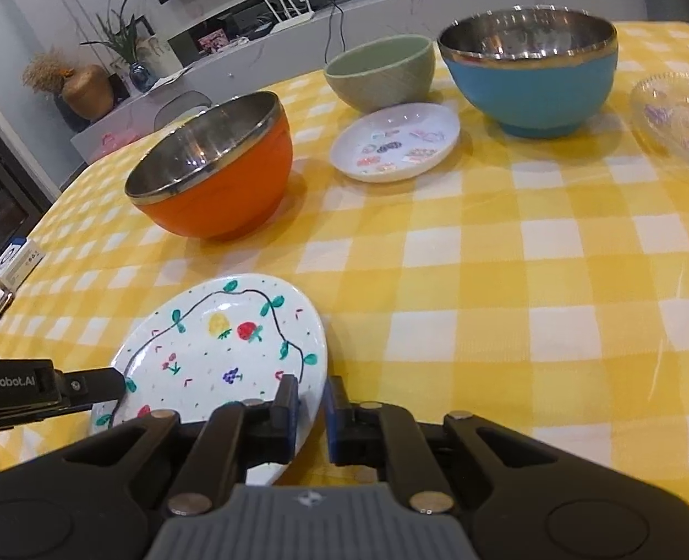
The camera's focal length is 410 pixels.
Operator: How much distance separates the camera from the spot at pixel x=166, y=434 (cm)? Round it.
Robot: 8 centimeters.
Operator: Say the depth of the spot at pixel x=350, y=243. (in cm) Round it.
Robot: 24 centimeters.
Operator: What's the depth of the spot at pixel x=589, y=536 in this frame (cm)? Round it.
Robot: 4 centimeters.
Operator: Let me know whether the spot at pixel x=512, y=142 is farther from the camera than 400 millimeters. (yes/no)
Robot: No.
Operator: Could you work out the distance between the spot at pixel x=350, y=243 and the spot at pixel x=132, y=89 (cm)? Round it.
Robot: 233 centimeters.
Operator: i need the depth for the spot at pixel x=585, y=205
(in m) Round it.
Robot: 0.20 meters.
